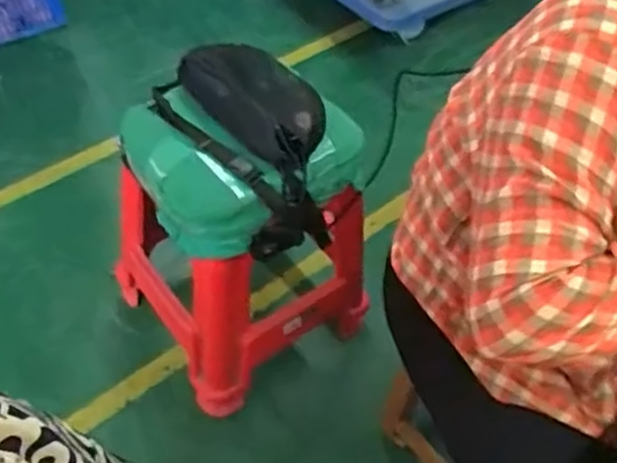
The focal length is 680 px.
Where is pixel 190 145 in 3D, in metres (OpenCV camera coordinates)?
(-0.173, -0.127, 1.007)

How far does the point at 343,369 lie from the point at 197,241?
25.42 inches

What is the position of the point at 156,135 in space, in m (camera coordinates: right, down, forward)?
(-0.228, -0.145, 1.032)

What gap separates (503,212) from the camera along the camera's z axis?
0.589 meters

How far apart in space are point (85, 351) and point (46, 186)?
422 millimetres

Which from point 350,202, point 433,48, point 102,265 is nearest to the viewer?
point 350,202

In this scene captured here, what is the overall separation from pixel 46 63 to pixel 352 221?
114.7 cm

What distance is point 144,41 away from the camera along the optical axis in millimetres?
1879

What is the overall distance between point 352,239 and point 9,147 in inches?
37.92

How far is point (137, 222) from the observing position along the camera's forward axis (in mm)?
1264

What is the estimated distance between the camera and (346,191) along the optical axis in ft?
3.575

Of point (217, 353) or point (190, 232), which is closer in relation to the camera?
point (190, 232)

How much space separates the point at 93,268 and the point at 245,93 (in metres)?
0.649

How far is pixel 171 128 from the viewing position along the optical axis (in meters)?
1.027

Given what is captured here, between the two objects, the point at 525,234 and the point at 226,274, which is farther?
the point at 226,274

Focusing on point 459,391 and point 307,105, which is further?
point 459,391

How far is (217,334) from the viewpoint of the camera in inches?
46.54

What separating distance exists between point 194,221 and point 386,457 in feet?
1.783

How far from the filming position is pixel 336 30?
6.592ft

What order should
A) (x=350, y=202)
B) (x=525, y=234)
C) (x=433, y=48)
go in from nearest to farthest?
(x=525, y=234)
(x=350, y=202)
(x=433, y=48)

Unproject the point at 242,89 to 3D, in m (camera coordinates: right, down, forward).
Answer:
(-0.100, -0.216, 1.043)

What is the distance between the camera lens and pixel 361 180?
111.4cm

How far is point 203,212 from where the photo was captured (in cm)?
97.0
